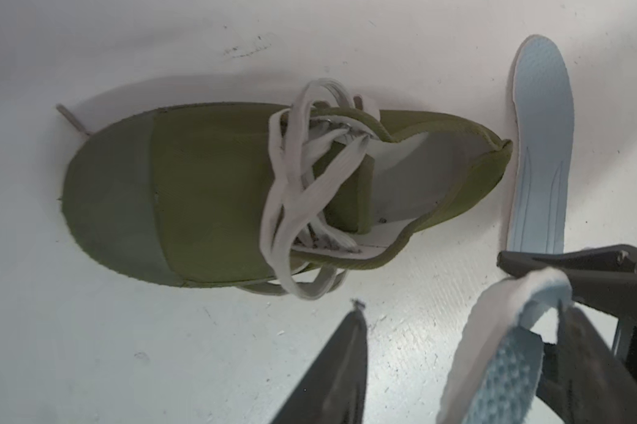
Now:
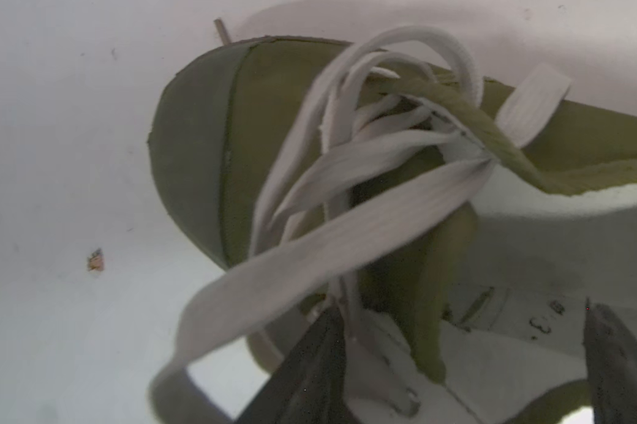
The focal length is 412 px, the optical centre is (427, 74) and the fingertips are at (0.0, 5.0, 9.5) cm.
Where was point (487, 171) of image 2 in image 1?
[366, 140]
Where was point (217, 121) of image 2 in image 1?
[143, 174]
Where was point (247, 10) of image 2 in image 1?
[87, 95]
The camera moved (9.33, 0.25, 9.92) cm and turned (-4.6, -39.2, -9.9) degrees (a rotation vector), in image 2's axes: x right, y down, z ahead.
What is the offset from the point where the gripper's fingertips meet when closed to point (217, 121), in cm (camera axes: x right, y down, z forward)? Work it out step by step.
Match in image 1: (143, 174)
Lens distortion: small
With the camera's turn undone = (143, 174) rotated by (4.6, 39.2, 9.9) degrees = (453, 105)
Disparity in x = 453 - 217 = 236 px
Pixels from centre = 453 - 427 = 26 px
Depth = (focal length × move right - pixels from centre × move ahead) / disparity = (412 × 9.33 - 26 × 9.92) / 236 = (3843.96 - 257.92) / 236 = 3586.04 / 236 = 15.2 cm
Right of the camera = (x - centre x) × depth / focal length = (217 - 427) × 15.2 / 412 = -7.7 cm
Down from the camera = (y - centre y) × depth / focal length = (121 - 74) × 15.2 / 412 = 1.7 cm
Offset = (right, down, depth) - fingertips = (-7.7, 1.7, 15.2) - (0.0, 5.0, 9.5) = (-7.7, -3.3, 5.7) cm
Between the fingers? no
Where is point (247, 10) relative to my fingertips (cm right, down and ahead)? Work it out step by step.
Match in image 1: (87, 95)
Lens distortion: small
With the camera's turn undone = (87, 95) rotated by (4.6, 39.2, 9.9) degrees = (427, 36)
Disparity in x = 427 - 247 = 180 px
Pixels from centre = 427 - 427 = 0 px
Depth = (focal length × move right - pixels from centre × move ahead) / disparity = (412 × 9.33 - 0 × 9.92) / 180 = (3843.96 - 0) / 180 = 3843.96 / 180 = 21.4 cm
Right of the camera ≈ -9.4 cm
Down from the camera ≈ -3.1 cm
Offset = (right, down, depth) - fingertips = (-9.4, -3.1, 21.4) - (0.0, 5.0, 9.5) = (-9.4, -8.1, 11.9) cm
Between the fingers? no
